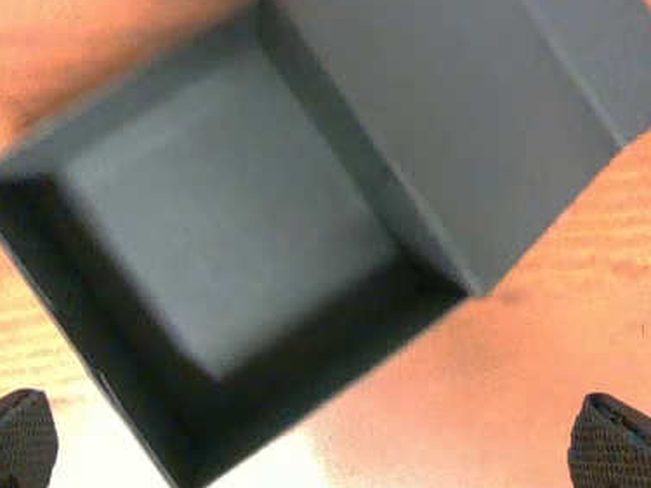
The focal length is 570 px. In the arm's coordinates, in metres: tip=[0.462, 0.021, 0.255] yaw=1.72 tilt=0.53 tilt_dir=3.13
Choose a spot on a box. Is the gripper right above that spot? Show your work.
Box: at (301, 186)
Going straight down, the gripper lands at: (265, 302)
Offset right in the image ≈ 0.022 m
Offset up in the image ≈ 0.075 m
Image right, in the arm's axes = (cos(yaw), sin(yaw)) = (cos(1.72), sin(1.72)) = (-0.149, 0.989)
Image up, in the arm's axes = (-sin(yaw), cos(yaw)) = (-0.989, -0.149)
Move = offset right × image right + offset up × image up = 0.022 × (-0.149, 0.989) + 0.075 × (-0.989, -0.149) = (-0.077, 0.011) m
Goal = tip + move = (0.462, 0.021) + (-0.077, 0.011) = (0.385, 0.032) m
Length of the move = √((-0.077)² + 0.011²) = 0.078 m
Lined up (within 0.02 m)? 0.078 ≥ 0.02, so no
